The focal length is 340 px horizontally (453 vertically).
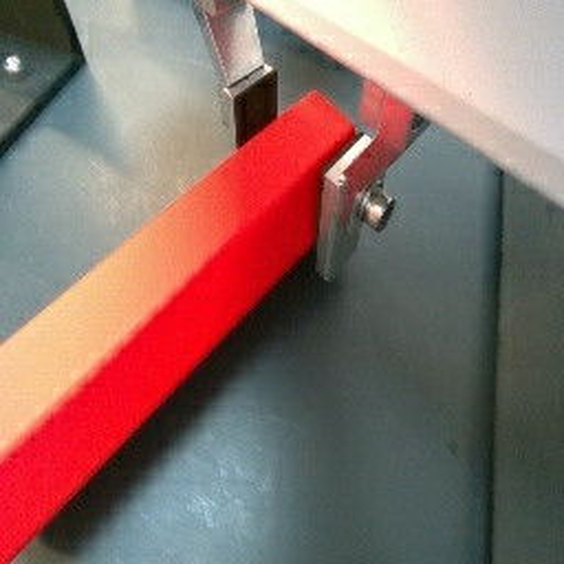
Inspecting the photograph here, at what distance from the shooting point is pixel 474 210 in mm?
167

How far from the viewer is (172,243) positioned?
0.368 feet

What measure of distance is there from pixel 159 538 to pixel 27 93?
7.79 inches

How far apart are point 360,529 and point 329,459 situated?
0.019 m

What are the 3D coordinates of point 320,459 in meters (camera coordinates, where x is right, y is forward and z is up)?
(0.016, 0.120, -0.047)

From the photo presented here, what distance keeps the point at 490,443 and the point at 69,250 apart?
0.184 meters

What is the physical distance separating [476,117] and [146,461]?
0.122 m

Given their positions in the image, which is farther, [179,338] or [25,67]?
[25,67]

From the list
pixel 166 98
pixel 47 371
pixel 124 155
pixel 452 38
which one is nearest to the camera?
pixel 452 38

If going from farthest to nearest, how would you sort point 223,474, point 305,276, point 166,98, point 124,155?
point 166,98
point 124,155
point 305,276
point 223,474

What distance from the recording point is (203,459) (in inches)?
4.73

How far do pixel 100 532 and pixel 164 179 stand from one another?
0.120 meters

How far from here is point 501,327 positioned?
0.433 feet

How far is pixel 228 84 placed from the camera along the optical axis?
141 mm

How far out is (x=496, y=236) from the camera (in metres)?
0.160

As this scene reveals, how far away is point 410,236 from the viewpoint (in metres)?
0.160

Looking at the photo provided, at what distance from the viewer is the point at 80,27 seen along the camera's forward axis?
9.37 inches

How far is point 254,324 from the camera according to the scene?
14.2 centimetres

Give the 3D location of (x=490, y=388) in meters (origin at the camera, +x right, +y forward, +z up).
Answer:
(0.082, 0.130, -0.031)

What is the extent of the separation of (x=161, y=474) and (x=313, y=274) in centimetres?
8.4

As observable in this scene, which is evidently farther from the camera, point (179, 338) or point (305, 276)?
point (305, 276)

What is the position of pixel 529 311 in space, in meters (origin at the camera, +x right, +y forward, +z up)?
(0.094, 0.126, -0.008)
